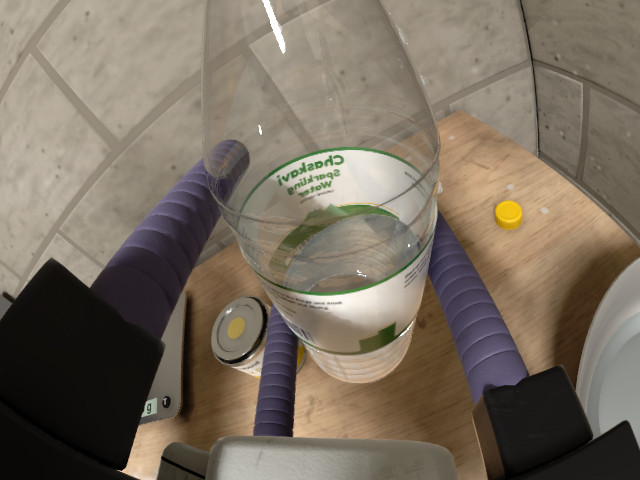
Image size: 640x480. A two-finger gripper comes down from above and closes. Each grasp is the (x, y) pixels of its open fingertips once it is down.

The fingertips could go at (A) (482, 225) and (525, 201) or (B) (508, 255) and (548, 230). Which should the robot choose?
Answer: A

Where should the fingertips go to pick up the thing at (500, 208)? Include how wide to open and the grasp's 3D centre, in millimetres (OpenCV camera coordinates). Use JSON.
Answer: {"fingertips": [[485, 217], [532, 218]], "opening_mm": 53, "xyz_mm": [199, -24, 262]}

